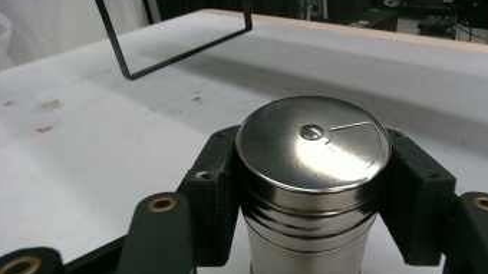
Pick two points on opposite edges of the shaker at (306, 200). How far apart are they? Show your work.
Physical span ~ 3.8 cm
Endpoints: (240, 200), (379, 200)
Span in the image = 379 - 240 = 139 px
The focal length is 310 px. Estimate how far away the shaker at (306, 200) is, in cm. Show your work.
Distance = focal length * physical span / span in the image = 310 * 3.8 / 139 = 8.5 cm
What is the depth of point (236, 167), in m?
0.089
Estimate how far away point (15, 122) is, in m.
0.293
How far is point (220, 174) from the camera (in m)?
0.075
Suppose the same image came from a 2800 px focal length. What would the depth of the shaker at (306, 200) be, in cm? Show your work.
Distance = focal length * physical span / span in the image = 2800 * 3.8 / 139 = 76.5 cm
